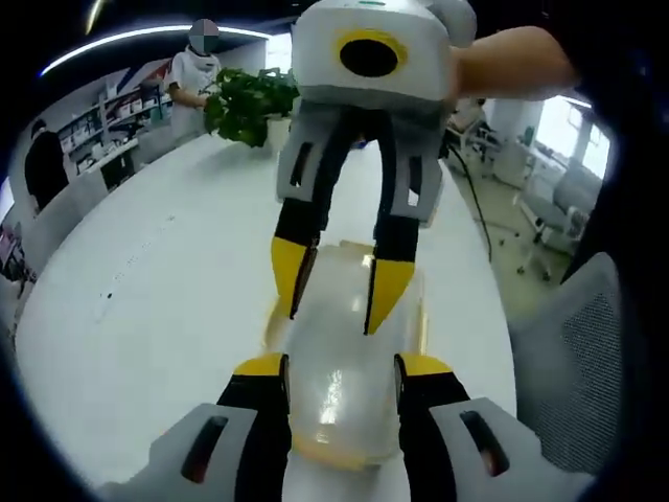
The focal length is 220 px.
From the camera's point of view, which is nearer: the surface at x=220, y=370 or the surface at x=244, y=339?
the surface at x=220, y=370
Let me know the depth of the surface at x=257, y=268. Measure in mm.
279mm
The surface at x=286, y=90 or the surface at x=246, y=301: which one is farther away from the camera?
the surface at x=286, y=90
